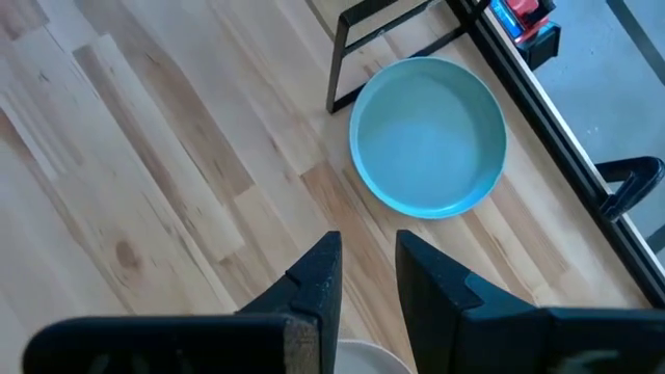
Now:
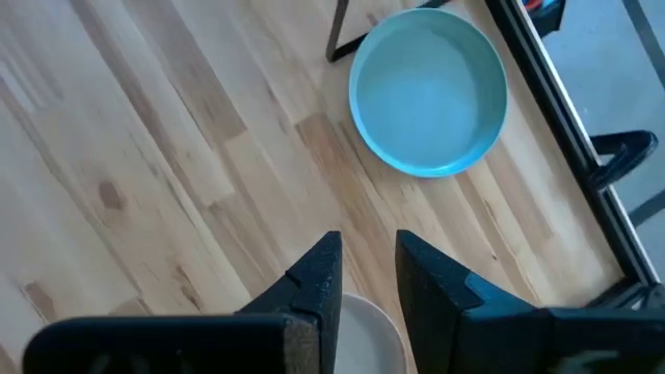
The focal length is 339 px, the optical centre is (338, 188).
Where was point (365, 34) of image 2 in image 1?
[362, 86]
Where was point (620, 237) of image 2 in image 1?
[640, 265]
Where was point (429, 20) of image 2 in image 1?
[423, 68]
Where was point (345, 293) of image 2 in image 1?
[359, 341]
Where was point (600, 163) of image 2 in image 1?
[609, 192]
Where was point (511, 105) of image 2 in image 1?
[511, 141]
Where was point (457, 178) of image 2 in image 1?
[464, 217]
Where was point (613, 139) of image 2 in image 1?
[619, 166]
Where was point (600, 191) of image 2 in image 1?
[612, 221]
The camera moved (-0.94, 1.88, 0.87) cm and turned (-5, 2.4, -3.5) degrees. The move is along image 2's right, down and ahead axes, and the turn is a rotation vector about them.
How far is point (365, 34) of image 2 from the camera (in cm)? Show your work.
In image 1: (362, 86)
Lens distortion: small
With the camera's turn undone = (362, 86) rotated by (5, -2.4, 3.5) degrees = (356, 54)
Parallax in y = 54 - 34 = 20 px
Pixels from centre = 54 - 188 = -134 px
Depth = (focal length * move down - pixels from centre * move ahead) / parallax = (339 * 1.88 - (-134) * 0.87) / 20 = (637.32 - (-116.58)) / 20 = 753.9 / 20 = 37.7 cm
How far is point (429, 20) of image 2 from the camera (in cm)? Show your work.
In image 1: (423, 68)
Lens distortion: small
With the camera's turn undone = (423, 68) rotated by (5, -2.4, 3.5) degrees = (419, 40)
Parallax in y = 40 - 20 = 20 px
Pixels from centre = 40 - 188 = -148 px
Depth = (focal length * move down - pixels from centre * move ahead) / parallax = (339 * 1.88 - (-148) * 0.87) / 20 = (637.32 - (-128.76)) / 20 = 766.08 / 20 = 38.3 cm
